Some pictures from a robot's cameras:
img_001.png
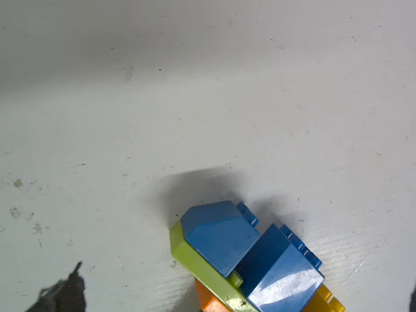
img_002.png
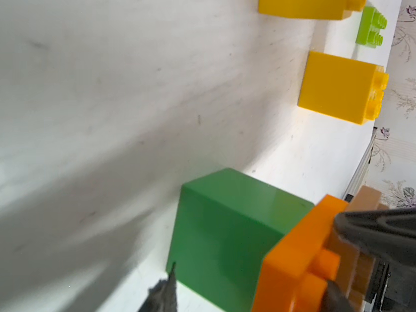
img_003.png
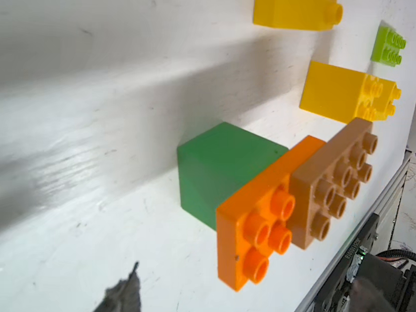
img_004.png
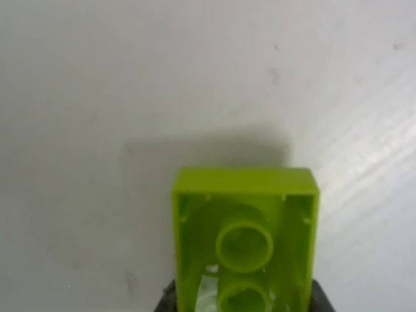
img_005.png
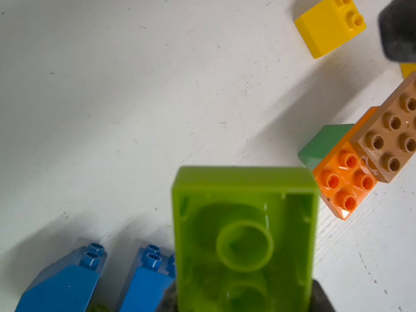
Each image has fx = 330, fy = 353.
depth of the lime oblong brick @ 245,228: 8.2 centimeters.
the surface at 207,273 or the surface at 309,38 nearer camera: The surface at 207,273.
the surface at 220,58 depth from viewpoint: 22.7 centimeters.
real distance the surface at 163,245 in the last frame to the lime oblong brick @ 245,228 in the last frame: 15.6 centimeters.
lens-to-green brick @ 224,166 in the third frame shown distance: 13.9 centimeters.
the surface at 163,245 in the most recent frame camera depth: 22.9 centimeters.
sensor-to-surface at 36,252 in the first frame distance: 20.7 centimeters.
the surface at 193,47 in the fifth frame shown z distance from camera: 22.4 centimeters.
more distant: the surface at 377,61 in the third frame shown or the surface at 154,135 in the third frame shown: The surface at 377,61 in the third frame shown.
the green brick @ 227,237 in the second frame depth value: 10.9 centimeters.
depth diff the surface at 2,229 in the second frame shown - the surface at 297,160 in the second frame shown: -15.9 centimeters.
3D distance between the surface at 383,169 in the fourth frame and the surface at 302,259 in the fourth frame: 3.0 centimeters.
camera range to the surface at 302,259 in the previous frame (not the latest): 7.9 centimeters.
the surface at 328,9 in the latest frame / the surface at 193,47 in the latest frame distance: 9.6 centimeters.
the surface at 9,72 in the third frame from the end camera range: 9.3 centimeters.
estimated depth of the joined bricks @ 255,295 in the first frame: 19.6 centimeters.
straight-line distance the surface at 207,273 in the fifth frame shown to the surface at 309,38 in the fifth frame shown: 19.1 centimeters.
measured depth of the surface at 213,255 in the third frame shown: 20.1 centimeters.
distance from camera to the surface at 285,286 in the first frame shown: 19.8 centimeters.
